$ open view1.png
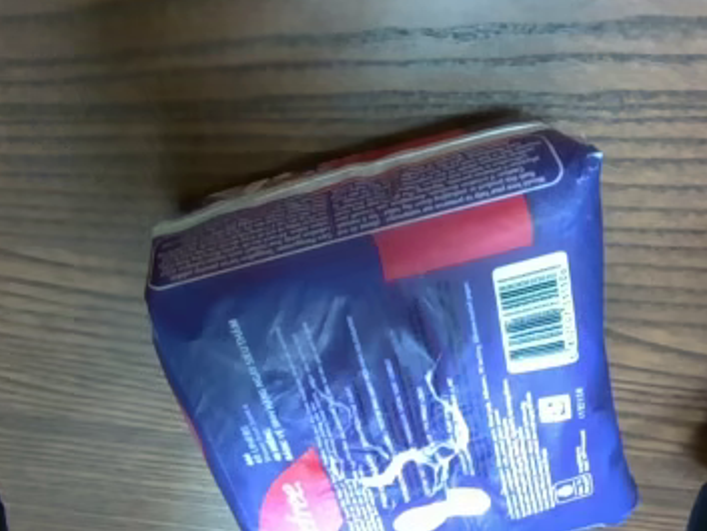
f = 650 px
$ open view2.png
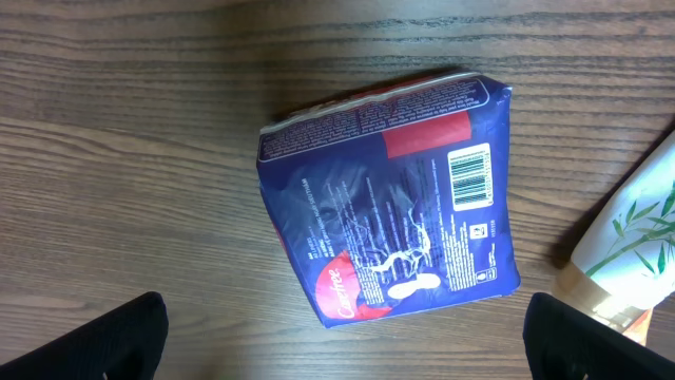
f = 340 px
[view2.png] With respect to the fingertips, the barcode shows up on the right side of the frame.
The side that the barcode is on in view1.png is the right.
